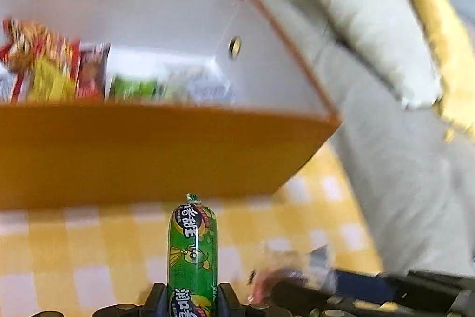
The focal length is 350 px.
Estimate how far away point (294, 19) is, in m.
0.71
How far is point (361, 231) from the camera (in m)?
0.38
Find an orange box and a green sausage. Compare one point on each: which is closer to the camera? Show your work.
Orange box: at (27, 155), depth ≈ 19.1 cm
Green sausage: at (193, 229), depth ≈ 14.7 cm
Comparison: 14.7 < 19.1
Closer to the camera: green sausage
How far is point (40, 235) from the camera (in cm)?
24.2
